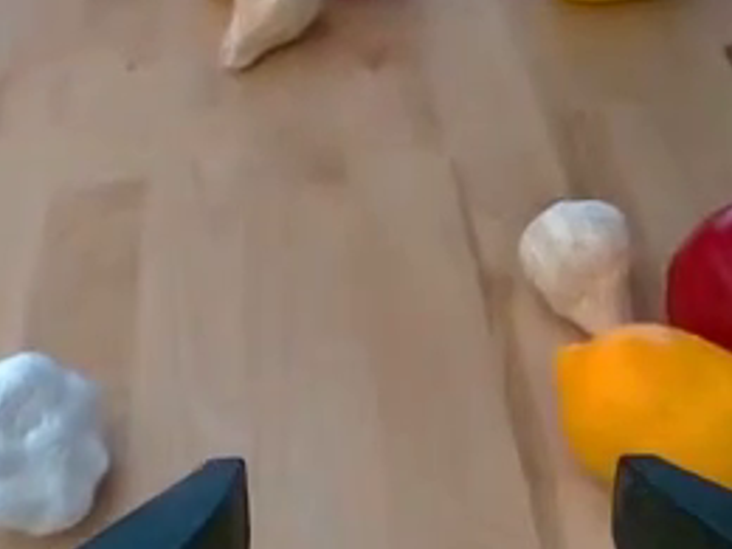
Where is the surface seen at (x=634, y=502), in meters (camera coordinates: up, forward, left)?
(-0.025, 0.099, -0.029)

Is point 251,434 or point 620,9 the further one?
point 620,9

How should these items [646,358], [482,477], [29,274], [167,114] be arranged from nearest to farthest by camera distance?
1. [646,358]
2. [482,477]
3. [29,274]
4. [167,114]

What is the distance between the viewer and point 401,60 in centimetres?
47.4

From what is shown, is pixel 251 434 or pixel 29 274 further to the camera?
pixel 29 274

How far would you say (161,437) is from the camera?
13.07 inches

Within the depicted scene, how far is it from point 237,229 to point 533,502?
0.18 metres

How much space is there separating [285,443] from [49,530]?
86 mm

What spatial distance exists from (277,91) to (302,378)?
0.592 feet

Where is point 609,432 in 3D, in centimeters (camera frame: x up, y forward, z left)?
(-4.9, 27.9, -7.5)

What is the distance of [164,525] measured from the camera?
3.30 inches

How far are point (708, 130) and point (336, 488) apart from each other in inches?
9.30

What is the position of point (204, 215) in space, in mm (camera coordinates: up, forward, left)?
(26, 411, 73)

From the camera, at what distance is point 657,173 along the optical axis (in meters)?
0.40

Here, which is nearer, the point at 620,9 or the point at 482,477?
the point at 482,477

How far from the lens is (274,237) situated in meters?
0.40

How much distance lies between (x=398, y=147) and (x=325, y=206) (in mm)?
49

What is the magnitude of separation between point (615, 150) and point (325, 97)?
0.467 ft

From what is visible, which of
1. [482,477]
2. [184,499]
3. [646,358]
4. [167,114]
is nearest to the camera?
[184,499]

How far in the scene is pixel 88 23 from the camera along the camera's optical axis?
527 millimetres

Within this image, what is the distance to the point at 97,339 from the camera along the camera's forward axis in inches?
14.47

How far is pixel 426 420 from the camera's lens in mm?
327

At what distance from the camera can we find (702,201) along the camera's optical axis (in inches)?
15.23
